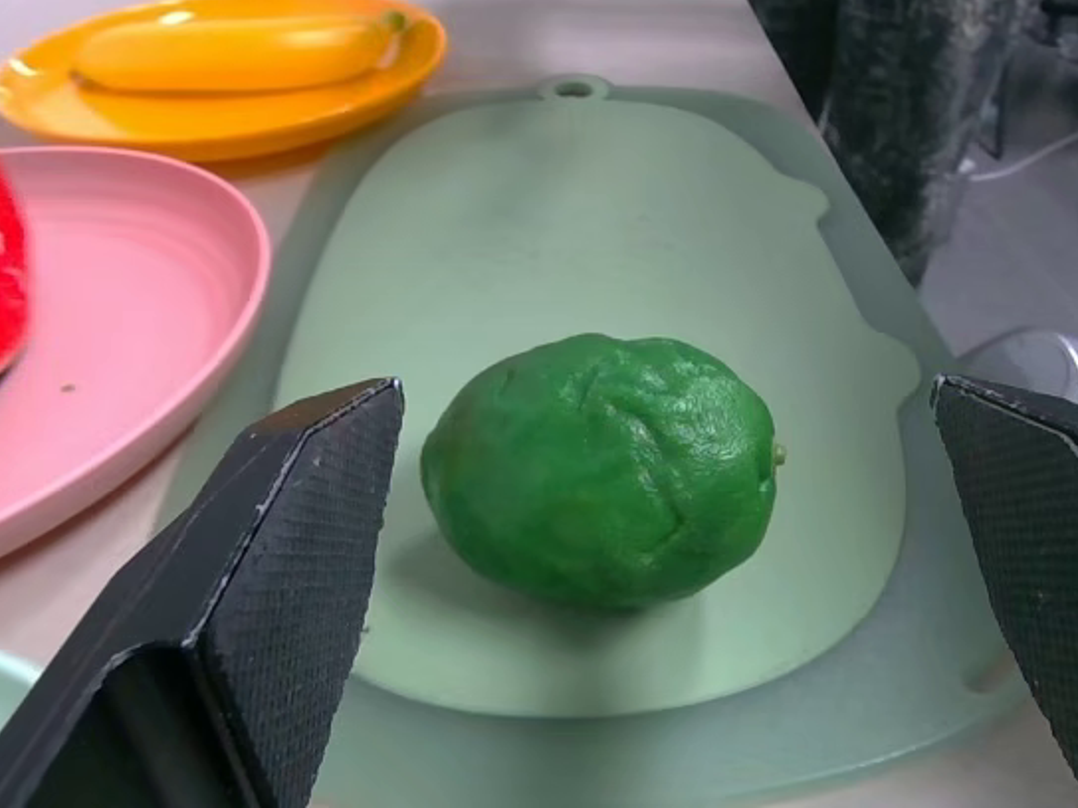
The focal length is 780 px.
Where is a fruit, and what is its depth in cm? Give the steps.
Position in the image: (601, 468)
Edges: (439, 522), (774, 424)
Size in pixels = sqrt((774 - 439)**2 + (522 - 424)**2) = 349 px
Physical size ~ 6.6 cm
Depth = focal length * physical size / size in pixels = 780 * 6.6 / 349 = 14.8 cm
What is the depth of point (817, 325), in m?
0.24
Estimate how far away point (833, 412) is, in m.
0.21
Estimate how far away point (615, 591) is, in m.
0.14
